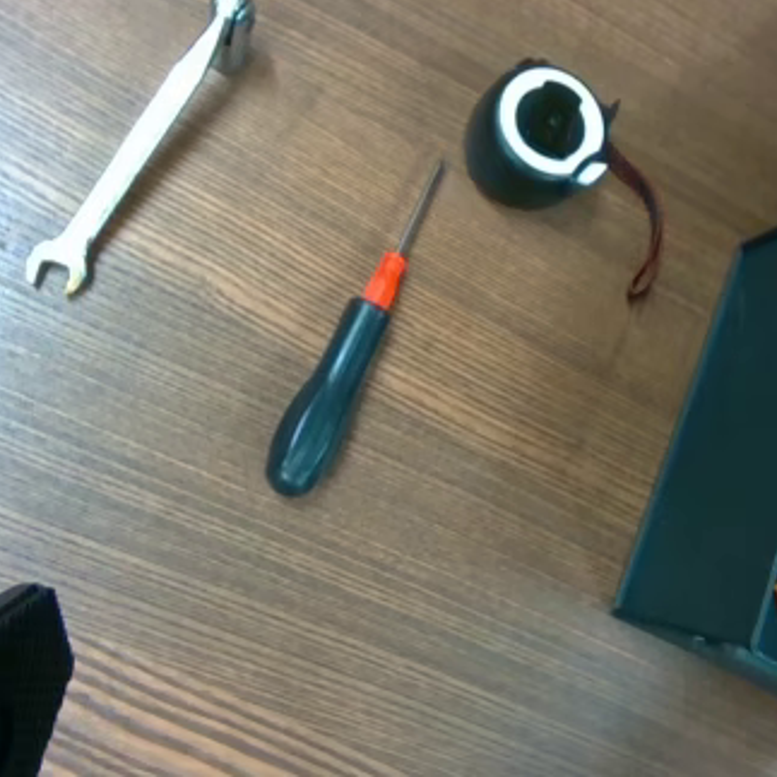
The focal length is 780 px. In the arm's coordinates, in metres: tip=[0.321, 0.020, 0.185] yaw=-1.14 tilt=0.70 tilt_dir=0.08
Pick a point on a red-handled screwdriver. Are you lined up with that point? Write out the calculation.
Red-handled screwdriver: pixel (318, 419)
Spot straight below the gripper: (279, 538)
Error right in the image ≈ 0.011 m
Error up in the image ≈ 0.042 m
Image right, in the arm's axes = (cos(yaw), sin(yaw)) = (cos(-1.14), sin(-1.14)) = (0.418, -0.909)
Image up, in the arm's axes = (-sin(yaw), cos(yaw)) = (0.909, 0.418)
Move = error right × image right + error up × image up = 0.011 × (0.418, -0.909) + 0.042 × (0.909, 0.418) = (0.043, 0.008) m
Target = tip + move = (0.321, 0.020) + (0.043, 0.008) = (0.364, 0.028) m
Distance to move = √(0.043² + 0.008²) = 0.044 m
Lined up (within 0.02 m)? 0.044 ≥ 0.02, so no
